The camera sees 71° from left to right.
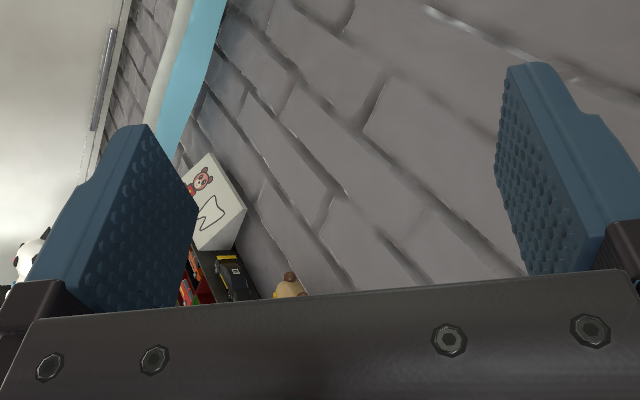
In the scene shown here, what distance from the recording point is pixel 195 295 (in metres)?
0.633

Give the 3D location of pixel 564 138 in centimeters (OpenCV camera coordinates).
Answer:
(4.9, -1.2, 8.9)

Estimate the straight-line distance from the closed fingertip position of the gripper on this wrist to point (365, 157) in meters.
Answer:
0.334

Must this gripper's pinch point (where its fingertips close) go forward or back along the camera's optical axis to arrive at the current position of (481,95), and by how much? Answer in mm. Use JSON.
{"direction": "forward", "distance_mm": 230}

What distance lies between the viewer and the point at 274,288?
0.572 m

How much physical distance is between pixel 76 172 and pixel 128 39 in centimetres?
43.9

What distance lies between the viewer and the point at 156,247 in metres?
0.120

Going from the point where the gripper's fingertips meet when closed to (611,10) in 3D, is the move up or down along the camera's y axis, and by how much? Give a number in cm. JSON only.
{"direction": "up", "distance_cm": 10.8}

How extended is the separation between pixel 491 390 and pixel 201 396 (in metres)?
0.039

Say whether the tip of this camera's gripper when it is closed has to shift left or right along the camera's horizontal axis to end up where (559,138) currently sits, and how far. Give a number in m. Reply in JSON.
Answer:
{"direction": "right", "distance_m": 0.046}

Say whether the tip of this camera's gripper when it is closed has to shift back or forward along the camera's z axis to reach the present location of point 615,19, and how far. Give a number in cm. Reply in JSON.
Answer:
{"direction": "forward", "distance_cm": 15.7}

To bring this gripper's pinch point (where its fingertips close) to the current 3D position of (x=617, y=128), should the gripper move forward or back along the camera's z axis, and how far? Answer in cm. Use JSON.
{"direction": "forward", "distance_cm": 15.3}

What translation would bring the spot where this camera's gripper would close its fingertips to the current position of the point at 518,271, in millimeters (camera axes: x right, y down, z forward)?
(146, 69, 205)

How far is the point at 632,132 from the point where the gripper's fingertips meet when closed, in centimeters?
24.2

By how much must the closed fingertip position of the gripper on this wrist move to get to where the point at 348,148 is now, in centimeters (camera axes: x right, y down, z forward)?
(2.8, -4.0, 35.0)

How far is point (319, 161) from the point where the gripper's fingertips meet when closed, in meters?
0.389

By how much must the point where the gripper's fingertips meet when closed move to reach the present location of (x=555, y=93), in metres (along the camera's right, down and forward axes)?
(0.049, -0.008, -0.032)

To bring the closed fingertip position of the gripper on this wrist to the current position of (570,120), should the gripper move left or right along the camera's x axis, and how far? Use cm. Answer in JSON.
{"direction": "right", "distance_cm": 4.9}

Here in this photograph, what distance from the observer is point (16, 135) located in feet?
3.912
